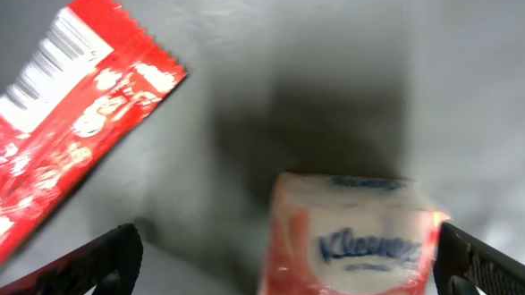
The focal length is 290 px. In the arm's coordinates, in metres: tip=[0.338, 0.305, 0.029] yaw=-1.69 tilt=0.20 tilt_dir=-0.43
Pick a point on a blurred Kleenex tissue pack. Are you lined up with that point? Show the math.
Blurred Kleenex tissue pack: pixel (359, 242)
Where the gripper would land: (284, 239)
Gap right in the image ≈ 0.019 m
Gap up in the image ≈ 0.012 m
Image right, in the arm's axes = (cos(yaw), sin(yaw)) = (cos(-1.69), sin(-1.69)) = (-0.119, -0.993)
Image up, in the arm's axes = (-sin(yaw), cos(yaw)) = (0.993, -0.119)
Move = gap right * image right + gap up * image up = 0.019 * (-0.119, -0.993) + 0.012 * (0.993, -0.119) = (0.010, -0.020) m
Goal = tip + move = (0.338, 0.305) + (0.010, -0.020) = (0.348, 0.285) m
Distance to move = sqrt(0.010^2 + (-0.020)^2) = 0.022 m
Lined up (within 0.02 m)? 0.022 >= 0.02, so no
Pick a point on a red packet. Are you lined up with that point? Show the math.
Red packet: pixel (72, 109)
Where the gripper would land: (284, 239)
Gap right in the image ≈ -0.061 m
Gap up in the image ≈ 0.042 m
Image right, in the arm's axes = (cos(yaw), sin(yaw)) = (cos(-1.69), sin(-1.69)) = (-0.119, -0.993)
Image up, in the arm's axes = (-sin(yaw), cos(yaw)) = (0.993, -0.119)
Move = gap right * image right + gap up * image up = -0.061 * (-0.119, -0.993) + 0.042 * (0.993, -0.119) = (0.049, 0.056) m
Goal = tip + move = (0.338, 0.305) + (0.049, 0.056) = (0.387, 0.361) m
Distance to move = sqrt(0.049^2 + 0.056^2) = 0.074 m
Lined up (within 0.02 m)? 0.074 >= 0.02, so no
